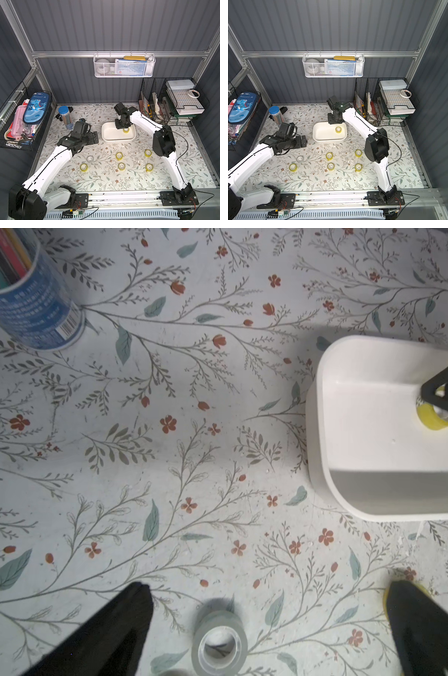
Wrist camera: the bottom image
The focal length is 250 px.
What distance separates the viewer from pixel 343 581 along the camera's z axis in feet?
0.802

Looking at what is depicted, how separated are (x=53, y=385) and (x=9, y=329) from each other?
0.159 feet

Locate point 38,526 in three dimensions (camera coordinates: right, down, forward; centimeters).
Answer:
(-15.6, 6.1, 24.8)

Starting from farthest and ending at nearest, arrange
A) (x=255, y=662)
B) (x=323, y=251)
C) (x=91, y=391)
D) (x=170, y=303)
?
1. (x=323, y=251)
2. (x=170, y=303)
3. (x=91, y=391)
4. (x=255, y=662)

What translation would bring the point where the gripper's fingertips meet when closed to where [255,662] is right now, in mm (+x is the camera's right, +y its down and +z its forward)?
(14, 133, 138)

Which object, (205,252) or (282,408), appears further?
(205,252)

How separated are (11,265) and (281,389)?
23.2 cm

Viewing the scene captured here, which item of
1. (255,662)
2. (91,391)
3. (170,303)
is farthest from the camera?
(170,303)

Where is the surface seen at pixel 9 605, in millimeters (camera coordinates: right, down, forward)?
(-170, 116, 236)

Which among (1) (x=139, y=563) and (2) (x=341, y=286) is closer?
(1) (x=139, y=563)

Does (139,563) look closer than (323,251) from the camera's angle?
Yes

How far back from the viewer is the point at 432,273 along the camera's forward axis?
1.063 ft

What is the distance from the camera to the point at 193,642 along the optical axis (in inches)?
8.91

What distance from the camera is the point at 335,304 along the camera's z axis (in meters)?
0.305

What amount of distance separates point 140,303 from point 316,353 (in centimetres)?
20.5

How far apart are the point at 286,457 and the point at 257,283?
0.672 feet

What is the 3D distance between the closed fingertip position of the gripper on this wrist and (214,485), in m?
0.168

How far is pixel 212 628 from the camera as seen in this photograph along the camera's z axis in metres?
0.221

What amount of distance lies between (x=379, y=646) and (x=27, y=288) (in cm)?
42.7

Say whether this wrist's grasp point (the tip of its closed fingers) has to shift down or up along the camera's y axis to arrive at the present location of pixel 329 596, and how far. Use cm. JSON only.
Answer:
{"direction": "down", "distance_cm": 8.8}

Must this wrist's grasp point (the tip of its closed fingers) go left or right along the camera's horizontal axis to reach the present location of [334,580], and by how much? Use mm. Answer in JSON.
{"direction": "right", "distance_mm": 99}

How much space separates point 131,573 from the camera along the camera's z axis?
243 millimetres

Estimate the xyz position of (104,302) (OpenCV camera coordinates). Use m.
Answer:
(-0.122, -0.147, 0.290)

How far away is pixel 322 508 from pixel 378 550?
7.7 cm

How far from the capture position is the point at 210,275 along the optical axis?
303 millimetres

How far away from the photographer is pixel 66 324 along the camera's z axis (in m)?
0.260

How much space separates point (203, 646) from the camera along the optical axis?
219 millimetres
